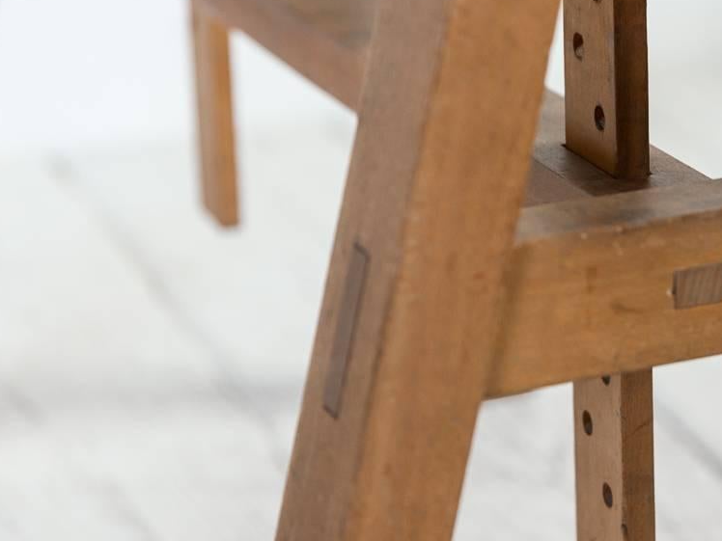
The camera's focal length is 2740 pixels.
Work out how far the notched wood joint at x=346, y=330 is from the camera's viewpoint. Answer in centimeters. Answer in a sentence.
In camera coordinates, the notched wood joint at x=346, y=330 has a depth of 107.6 cm.

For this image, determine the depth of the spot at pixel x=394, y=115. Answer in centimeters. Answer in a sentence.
The scene depth at the spot at pixel x=394, y=115 is 106.2 cm.

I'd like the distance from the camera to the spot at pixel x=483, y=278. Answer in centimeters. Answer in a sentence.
In camera coordinates, the spot at pixel x=483, y=278 has a depth of 106.3 cm.

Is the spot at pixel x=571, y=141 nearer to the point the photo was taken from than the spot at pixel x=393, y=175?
No.

